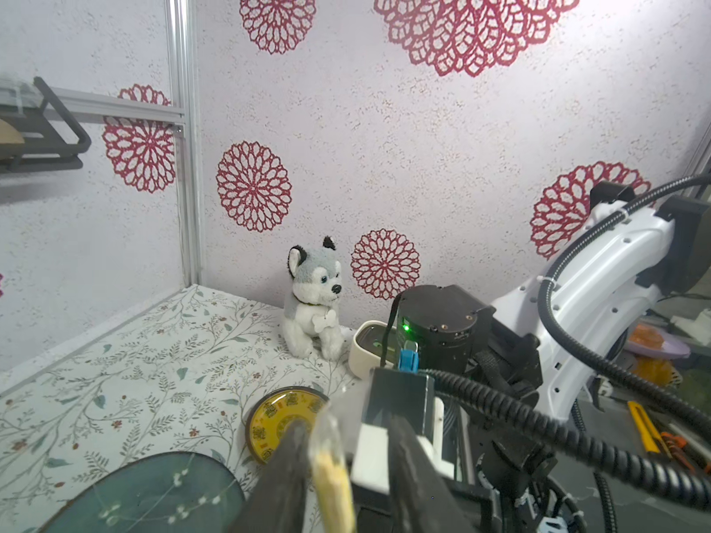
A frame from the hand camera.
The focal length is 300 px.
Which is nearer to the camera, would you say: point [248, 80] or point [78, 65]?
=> point [78, 65]
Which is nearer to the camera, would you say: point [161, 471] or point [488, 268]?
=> point [161, 471]
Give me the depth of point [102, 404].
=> roughly 47.5 centimetres
